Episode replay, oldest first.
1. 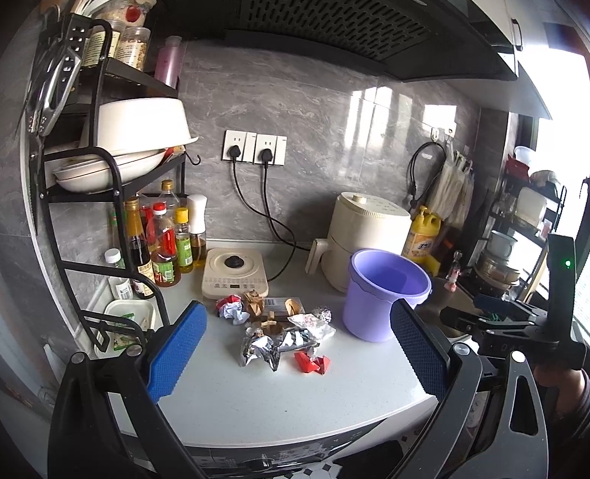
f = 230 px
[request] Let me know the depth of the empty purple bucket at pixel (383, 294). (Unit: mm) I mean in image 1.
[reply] 402mm
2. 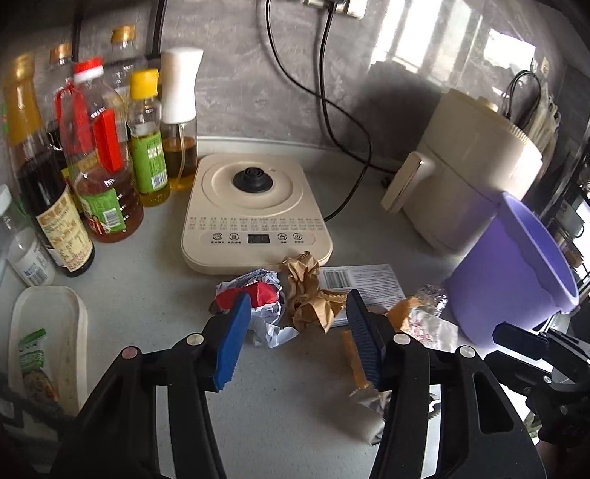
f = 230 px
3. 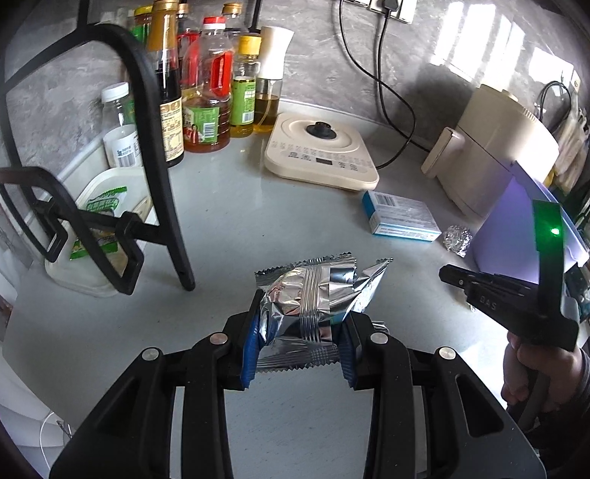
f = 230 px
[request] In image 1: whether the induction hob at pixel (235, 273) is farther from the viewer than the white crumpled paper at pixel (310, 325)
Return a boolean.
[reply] true
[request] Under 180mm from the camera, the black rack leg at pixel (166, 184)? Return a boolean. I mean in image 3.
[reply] true
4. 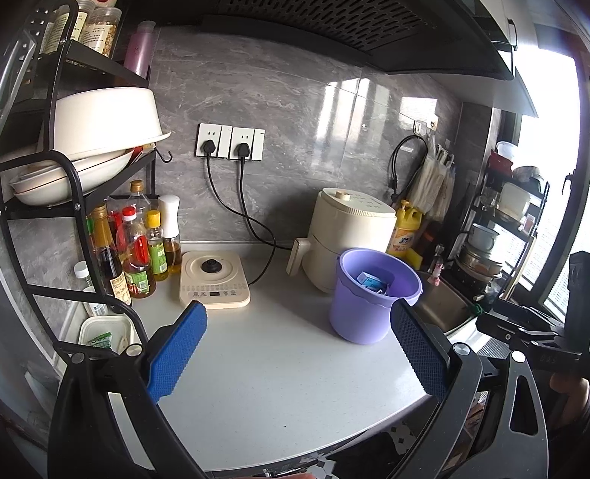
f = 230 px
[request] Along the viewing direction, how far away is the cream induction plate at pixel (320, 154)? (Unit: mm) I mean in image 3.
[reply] 329mm
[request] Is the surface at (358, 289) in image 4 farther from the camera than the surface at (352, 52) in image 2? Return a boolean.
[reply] true
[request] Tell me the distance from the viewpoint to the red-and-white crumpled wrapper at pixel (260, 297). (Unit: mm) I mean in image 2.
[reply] 167mm
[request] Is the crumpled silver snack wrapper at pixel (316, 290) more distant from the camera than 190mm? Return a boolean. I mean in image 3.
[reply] false
